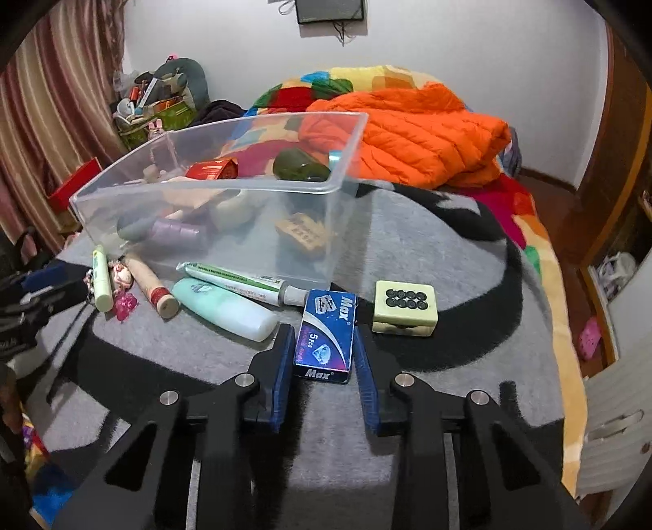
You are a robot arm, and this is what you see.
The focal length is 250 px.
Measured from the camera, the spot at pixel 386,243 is 176 millimeters away.
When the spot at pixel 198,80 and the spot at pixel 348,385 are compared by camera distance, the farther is the spot at pixel 198,80.
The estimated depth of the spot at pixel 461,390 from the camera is 101 millimeters.
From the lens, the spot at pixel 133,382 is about 105 millimeters away.
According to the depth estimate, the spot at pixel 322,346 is 113 millimeters from the camera.
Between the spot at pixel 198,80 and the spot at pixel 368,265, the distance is 1943 millimeters.
